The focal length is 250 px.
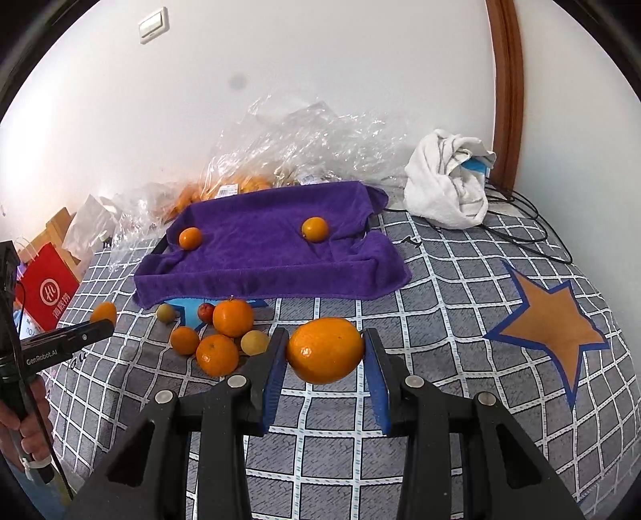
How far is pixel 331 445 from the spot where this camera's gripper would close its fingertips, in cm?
9.2

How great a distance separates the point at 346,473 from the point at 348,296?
17.1 centimetres

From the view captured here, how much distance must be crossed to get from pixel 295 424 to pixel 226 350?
8.8 centimetres

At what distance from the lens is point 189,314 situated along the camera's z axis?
267 mm

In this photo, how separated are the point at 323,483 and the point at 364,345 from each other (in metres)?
0.12

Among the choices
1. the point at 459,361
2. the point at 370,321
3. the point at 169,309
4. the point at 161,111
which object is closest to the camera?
the point at 459,361

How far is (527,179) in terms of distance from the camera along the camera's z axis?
0.40 meters

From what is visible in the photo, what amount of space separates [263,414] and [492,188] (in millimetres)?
586

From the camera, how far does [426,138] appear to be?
0.35m

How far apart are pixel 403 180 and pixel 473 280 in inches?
10.30

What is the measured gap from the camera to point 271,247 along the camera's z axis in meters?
0.33

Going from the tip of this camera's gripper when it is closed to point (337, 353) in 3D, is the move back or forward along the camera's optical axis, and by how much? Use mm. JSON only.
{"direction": "back", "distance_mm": 30}

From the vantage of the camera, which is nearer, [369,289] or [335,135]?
[369,289]

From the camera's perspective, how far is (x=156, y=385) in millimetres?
193

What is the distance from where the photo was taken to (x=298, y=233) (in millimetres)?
343

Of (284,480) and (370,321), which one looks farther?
(370,321)

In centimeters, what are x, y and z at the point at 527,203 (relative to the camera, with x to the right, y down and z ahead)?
(46.0, -15.9, 40.4)

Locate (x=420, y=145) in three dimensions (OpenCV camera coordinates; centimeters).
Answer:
(15.8, -21.2, 35.1)

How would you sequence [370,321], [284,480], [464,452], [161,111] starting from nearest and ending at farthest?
[464,452] < [284,480] < [370,321] < [161,111]

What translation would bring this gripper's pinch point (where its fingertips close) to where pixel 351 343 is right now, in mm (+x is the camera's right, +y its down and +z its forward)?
(10, -6, -26)

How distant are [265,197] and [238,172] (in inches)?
5.59

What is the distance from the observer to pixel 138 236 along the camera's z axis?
15.83 inches

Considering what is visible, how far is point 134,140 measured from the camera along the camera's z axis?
0.45 metres

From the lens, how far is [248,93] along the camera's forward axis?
414 mm

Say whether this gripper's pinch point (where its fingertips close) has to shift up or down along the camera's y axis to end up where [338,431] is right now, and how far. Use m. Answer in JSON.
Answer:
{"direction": "down", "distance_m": 0.082}

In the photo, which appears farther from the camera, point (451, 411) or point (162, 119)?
point (162, 119)

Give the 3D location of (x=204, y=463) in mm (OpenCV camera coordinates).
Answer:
(-29, 45, 40)
